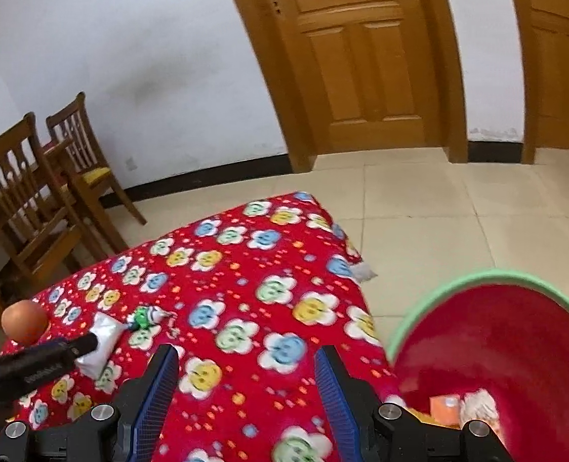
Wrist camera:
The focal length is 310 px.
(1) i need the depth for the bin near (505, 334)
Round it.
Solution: 28 cm.
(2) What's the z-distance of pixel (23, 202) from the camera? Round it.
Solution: 86 cm.
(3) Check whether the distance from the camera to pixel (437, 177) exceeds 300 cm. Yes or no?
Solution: No.
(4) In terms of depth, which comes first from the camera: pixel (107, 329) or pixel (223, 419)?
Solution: Pixel (223, 419).
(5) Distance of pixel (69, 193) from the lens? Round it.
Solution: 121 cm.
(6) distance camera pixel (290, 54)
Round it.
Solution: 153 cm.
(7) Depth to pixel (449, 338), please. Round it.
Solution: 30 cm.
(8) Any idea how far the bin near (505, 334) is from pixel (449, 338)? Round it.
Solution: 7 cm.
